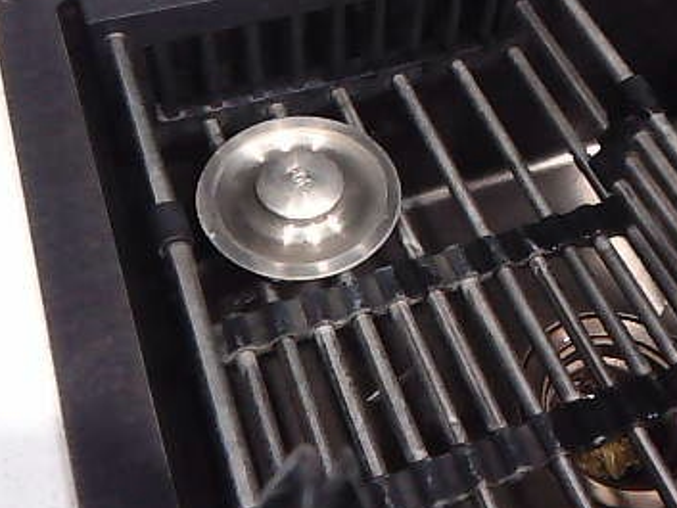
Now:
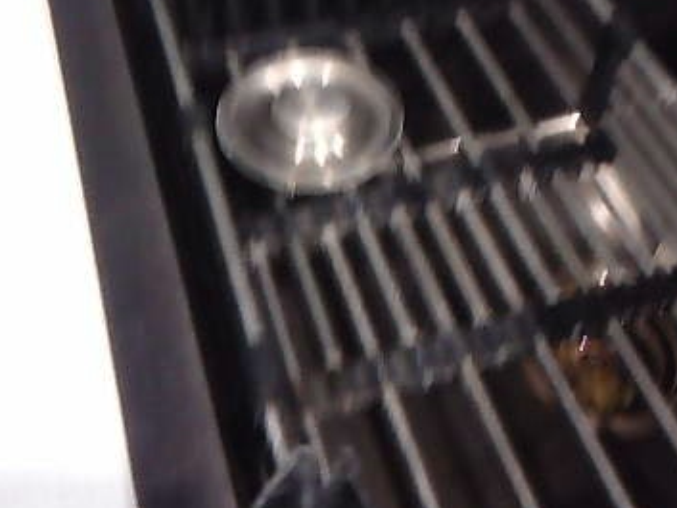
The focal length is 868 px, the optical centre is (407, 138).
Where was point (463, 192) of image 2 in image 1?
[469, 273]
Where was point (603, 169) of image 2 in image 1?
[618, 237]
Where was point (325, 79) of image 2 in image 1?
[315, 152]
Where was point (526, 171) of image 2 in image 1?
[537, 252]
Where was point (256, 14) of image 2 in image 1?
[236, 75]
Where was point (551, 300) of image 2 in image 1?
[569, 396]
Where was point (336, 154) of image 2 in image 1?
[329, 232]
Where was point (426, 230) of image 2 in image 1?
[431, 316]
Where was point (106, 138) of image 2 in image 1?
[70, 258]
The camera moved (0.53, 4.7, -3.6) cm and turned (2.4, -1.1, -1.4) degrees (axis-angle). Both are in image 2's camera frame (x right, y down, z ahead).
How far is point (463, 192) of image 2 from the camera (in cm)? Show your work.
Same point in image 1: (469, 273)
Lens distortion: small
Corrected for the turn = (469, 273) rotated by (-2.4, 1.1, 1.4) degrees = (483, 312)
Shift in y = 312 - 192 = 120 px
Pixels from centre = 312 - 138 = 174 px
Depth = (focal length * move down - pixels from centre * move ahead) / shift = (868 * 4.7 - 174 * (-3.6)) / 120 = (4079.6 - (-626.4)) / 120 = 4706 / 120 = 39.2 cm
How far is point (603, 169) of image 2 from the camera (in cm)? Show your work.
Same point in image 1: (618, 237)
Lens distortion: small
Corrected for the turn = (618, 237) rotated by (-2.4, 1.1, 1.4) degrees = (634, 280)
Shift in y = 280 - 169 = 111 px
Pixels from centre = 280 - 138 = 142 px
Depth = (focal length * move down - pixels from centre * move ahead) / shift = (868 * 4.7 - 142 * (-3.6)) / 111 = (4079.6 - (-511.2)) / 111 = 4590.8 / 111 = 41.4 cm
